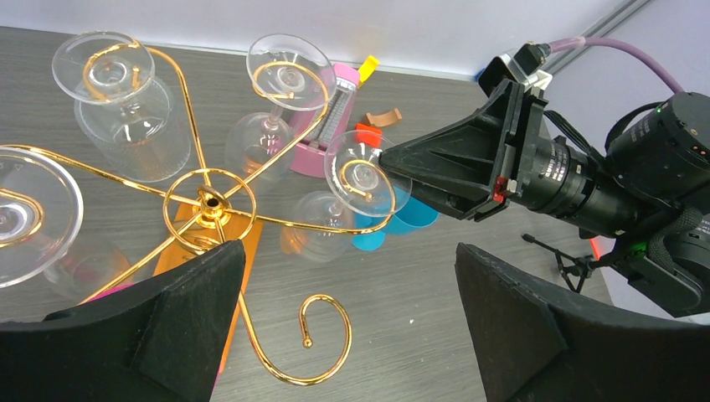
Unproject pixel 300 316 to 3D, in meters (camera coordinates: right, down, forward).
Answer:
(-0.078, 0.166, 0.519)

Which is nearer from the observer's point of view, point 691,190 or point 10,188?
point 10,188

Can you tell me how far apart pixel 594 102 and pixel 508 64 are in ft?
2.288

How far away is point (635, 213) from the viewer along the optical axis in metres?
0.272

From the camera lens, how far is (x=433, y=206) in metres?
0.299

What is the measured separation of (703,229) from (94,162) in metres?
0.677

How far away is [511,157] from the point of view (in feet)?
0.841

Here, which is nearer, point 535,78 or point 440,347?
point 535,78

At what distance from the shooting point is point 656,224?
26.3cm

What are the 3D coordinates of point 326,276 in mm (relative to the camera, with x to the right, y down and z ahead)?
(-45, 119, 575)

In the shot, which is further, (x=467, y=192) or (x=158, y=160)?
(x=158, y=160)

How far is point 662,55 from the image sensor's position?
2.365 ft

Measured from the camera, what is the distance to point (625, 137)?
24.9 centimetres

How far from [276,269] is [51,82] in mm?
430

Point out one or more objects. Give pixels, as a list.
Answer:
- gold wire rack (209, 203)

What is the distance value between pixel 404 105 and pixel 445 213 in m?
0.514

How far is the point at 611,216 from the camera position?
0.900 feet

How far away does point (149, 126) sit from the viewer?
0.265m
